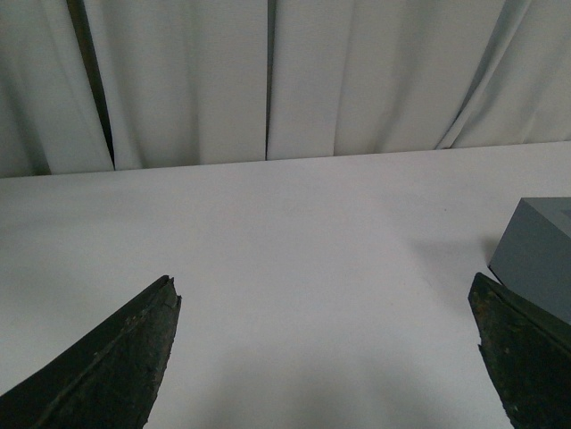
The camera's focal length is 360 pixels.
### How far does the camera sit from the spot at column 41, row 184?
Around 476 millimeters

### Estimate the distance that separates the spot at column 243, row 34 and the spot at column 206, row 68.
Around 61 millimeters

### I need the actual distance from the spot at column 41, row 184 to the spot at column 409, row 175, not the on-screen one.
Around 515 millimeters

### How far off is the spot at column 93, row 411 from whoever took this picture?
Around 65 millimeters

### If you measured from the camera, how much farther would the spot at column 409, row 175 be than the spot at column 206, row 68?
Around 83 millimeters

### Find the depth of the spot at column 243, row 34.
Around 416 millimeters

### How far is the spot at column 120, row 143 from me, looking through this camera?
Around 480 millimeters

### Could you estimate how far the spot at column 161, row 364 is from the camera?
Around 92 millimeters

